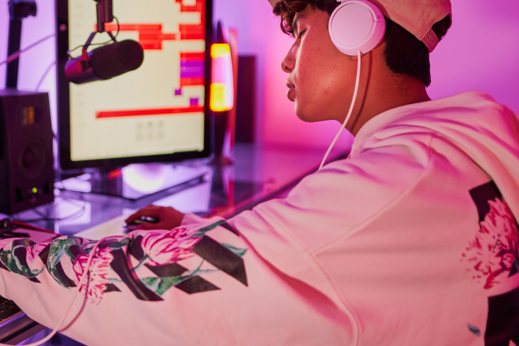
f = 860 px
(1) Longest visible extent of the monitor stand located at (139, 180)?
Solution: About 34.8 cm.
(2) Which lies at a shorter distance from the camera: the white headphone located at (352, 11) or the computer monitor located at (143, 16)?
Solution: The white headphone.
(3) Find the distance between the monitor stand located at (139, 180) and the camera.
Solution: About 205.1 cm.
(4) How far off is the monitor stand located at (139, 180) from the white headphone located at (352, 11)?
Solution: About 95.7 cm.
